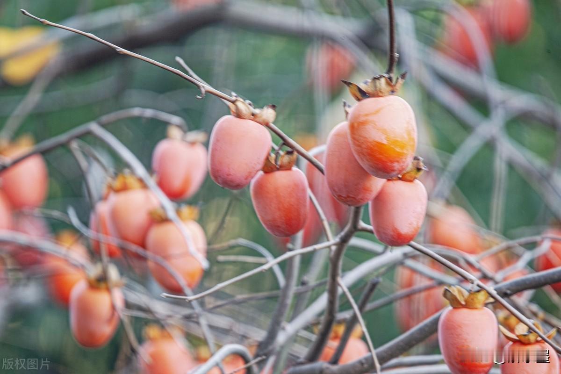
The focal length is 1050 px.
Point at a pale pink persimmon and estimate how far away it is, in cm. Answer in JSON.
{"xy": [383, 135], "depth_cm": 68.5}
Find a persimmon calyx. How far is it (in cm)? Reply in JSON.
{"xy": [375, 86], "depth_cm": 70.0}
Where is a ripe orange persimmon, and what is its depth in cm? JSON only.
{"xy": [347, 171], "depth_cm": 71.6}
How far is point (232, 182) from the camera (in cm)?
74.7
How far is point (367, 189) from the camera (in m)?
0.724
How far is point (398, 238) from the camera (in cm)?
73.8
